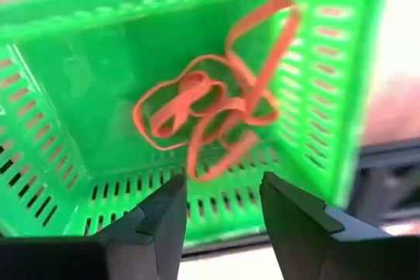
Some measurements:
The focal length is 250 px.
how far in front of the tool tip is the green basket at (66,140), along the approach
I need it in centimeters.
That'd be 3.6 centimetres.
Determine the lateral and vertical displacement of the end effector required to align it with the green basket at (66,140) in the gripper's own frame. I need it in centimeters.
About 8.8 centimetres to the left and 0.6 centimetres up.
